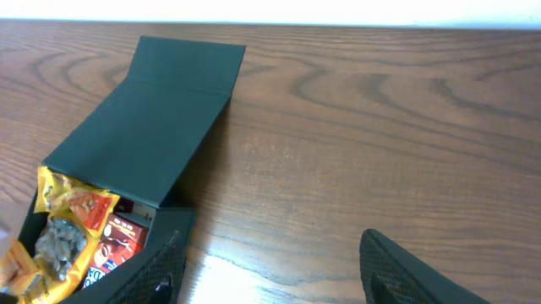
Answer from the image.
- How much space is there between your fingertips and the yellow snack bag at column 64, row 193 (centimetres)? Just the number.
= 36.4
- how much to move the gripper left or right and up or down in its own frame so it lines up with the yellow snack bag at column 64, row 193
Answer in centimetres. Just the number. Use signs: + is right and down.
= [-26.2, 12.4]
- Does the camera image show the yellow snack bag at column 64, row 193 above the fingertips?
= yes
